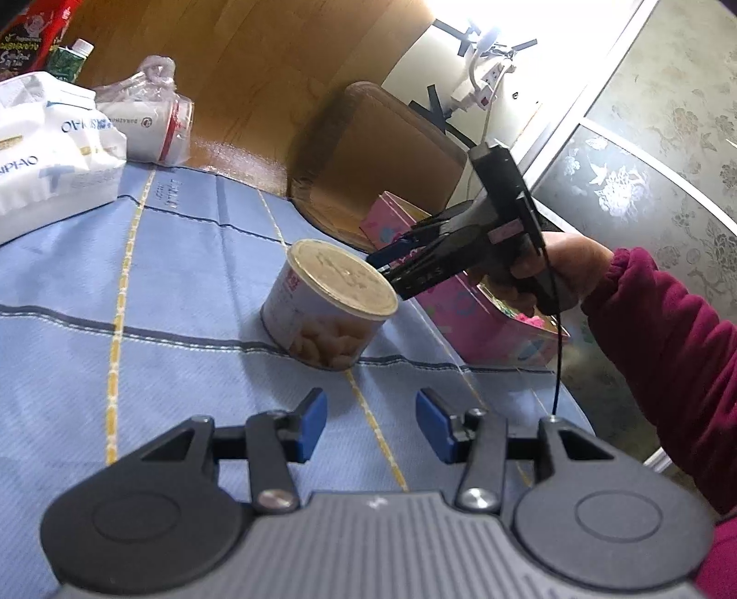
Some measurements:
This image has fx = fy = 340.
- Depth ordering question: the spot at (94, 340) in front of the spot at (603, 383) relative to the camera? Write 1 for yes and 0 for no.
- 1
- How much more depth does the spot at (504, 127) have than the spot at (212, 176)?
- 29.3 centimetres
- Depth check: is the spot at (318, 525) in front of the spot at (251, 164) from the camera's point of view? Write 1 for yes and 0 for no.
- 1
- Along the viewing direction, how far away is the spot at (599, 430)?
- 60.4 centimetres
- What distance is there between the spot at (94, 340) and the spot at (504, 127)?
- 83.4 centimetres
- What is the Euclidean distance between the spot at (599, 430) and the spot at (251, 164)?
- 84.3 centimetres
